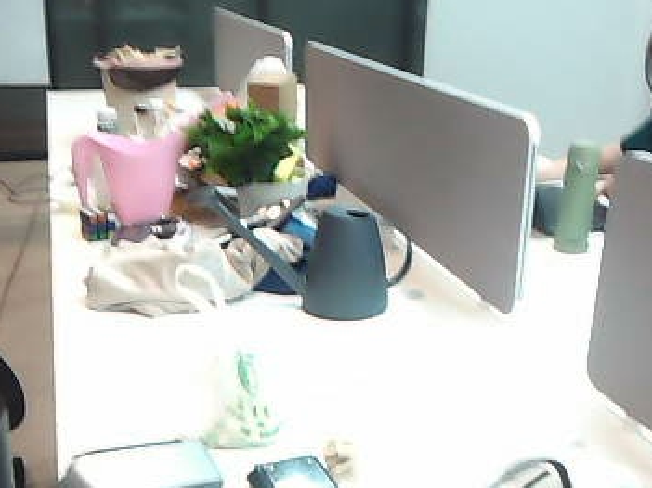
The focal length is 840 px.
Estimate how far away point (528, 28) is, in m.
4.136
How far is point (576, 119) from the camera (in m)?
4.326
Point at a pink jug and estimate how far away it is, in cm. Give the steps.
Position in the image: (142, 166)
Edges: (127, 135), (130, 222)
Apparent size = √((130 - 127)² + (222 - 135)²) = 87 px
True size ≈ 17.2 cm
Depth = focal length · true size / apparent size = 840 · 17.2 / 87 = 166.1 cm
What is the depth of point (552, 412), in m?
1.110
